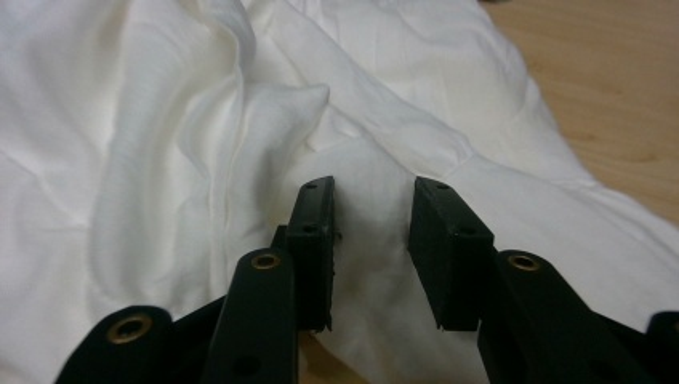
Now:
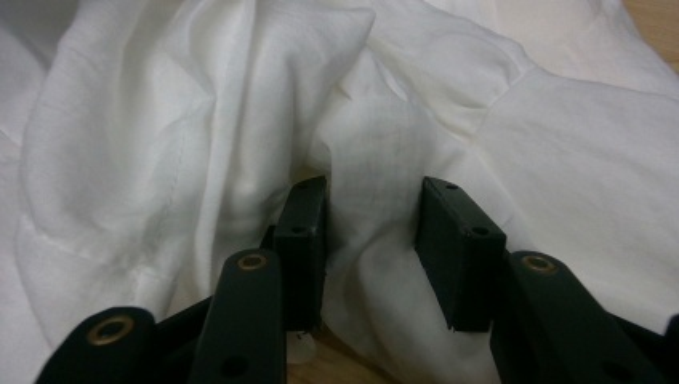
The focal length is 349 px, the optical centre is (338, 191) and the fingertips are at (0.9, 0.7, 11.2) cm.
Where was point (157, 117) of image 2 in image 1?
[174, 198]
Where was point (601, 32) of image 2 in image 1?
[523, 123]
